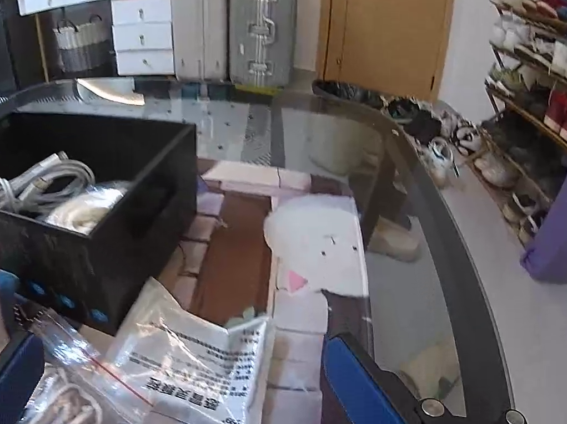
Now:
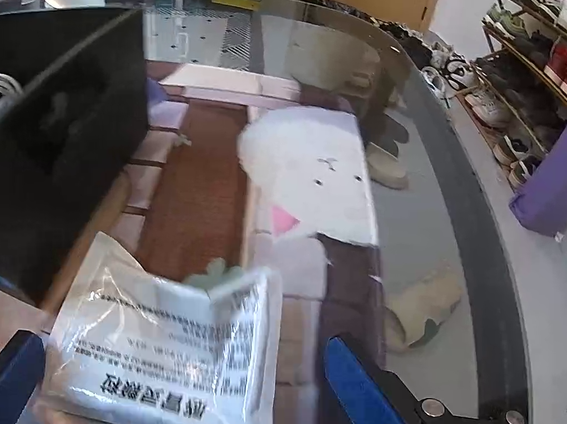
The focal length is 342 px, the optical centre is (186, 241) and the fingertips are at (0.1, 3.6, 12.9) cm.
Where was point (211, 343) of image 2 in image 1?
[225, 362]
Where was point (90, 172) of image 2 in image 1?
[160, 244]
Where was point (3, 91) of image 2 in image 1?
[80, 176]
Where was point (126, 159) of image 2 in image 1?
[181, 237]
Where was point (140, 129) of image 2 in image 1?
[191, 215]
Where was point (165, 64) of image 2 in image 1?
[204, 161]
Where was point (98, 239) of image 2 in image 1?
[149, 283]
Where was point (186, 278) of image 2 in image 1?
[228, 320]
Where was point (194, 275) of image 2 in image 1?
[232, 317]
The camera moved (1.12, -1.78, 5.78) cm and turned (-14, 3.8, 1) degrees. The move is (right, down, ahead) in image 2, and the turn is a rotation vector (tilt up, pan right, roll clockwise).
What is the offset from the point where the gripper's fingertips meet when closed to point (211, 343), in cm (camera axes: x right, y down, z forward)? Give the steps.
Same point in image 1: (225, 362)
Lens distortion: small
With the camera's turn undone = (225, 362) rotated by (14, -3.8, -1) degrees = (202, 273)
Parallax in y = 273 - 343 = -70 px
Pixels from centre = 273 - 241 = 32 px
Depth = (focal length * move down - pixels from centre * move ahead) / parallax = (342 * (-1.78) - 32 * 5.78) / (-70) = (-608.76 - 184.96) / (-70) = -793.72 / (-70) = 11.3 cm
Right of the camera = (x - centre x) * depth / focal length = (211 - 186) * 11.3 / 342 = 0.8 cm
Down from the camera = (y - centre y) * depth / focal length = (343 - 241) * 11.3 / 342 = 3.4 cm
From the fingertips = (right, down, depth) - fingertips = (0.8, 3.4, 11.3) - (0.1, 3.6, 12.9) = (0.7, -0.2, -1.6) cm
Between the fingers? yes
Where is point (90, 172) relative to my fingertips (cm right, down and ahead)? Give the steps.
Same point in image 1: (160, 244)
Lens distortion: too large to triangulate
Depth by eye: about 13.6 cm
Right of the camera: about -4.0 cm
Down from the camera: about -2.9 cm
From the fingertips = (right, down, depth) - fingertips = (-4.0, -2.9, 13.6) - (0.1, 3.6, 12.9) = (-4.1, -6.5, 0.7) cm
Between the fingers? no
